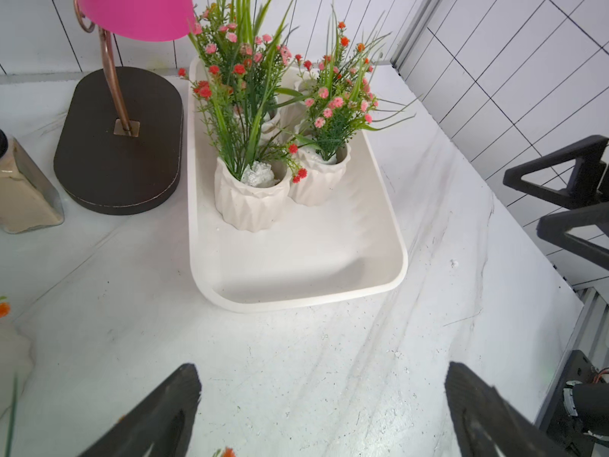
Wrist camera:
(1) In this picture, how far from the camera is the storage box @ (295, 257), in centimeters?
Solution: Its depth is about 34.6cm.
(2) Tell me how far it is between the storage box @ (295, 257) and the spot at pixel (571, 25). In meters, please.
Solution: Around 0.638m, point to point.
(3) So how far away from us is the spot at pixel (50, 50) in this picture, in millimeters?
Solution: About 356mm.
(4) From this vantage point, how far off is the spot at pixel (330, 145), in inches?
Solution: It's about 12.5in away.
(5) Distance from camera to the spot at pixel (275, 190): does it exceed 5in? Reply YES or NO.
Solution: YES
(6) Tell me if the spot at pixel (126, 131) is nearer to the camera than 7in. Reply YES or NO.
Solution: NO
